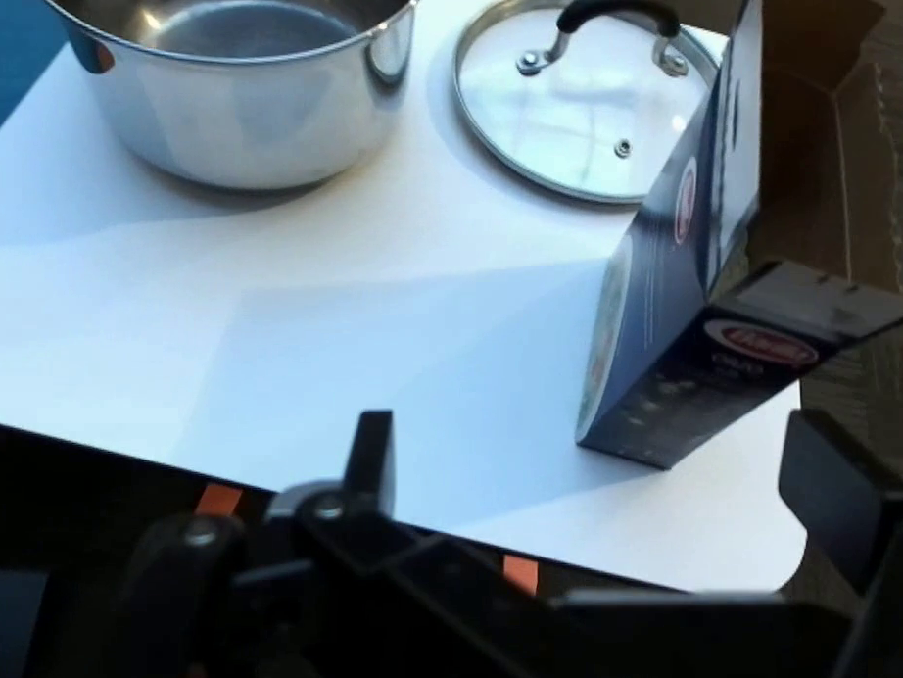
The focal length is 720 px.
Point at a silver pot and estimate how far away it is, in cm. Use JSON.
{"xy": [251, 86], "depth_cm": 29.2}
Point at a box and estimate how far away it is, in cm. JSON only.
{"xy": [716, 329], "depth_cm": 21.3}
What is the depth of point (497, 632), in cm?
8.1
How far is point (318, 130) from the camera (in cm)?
32.9
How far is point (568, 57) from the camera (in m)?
0.44
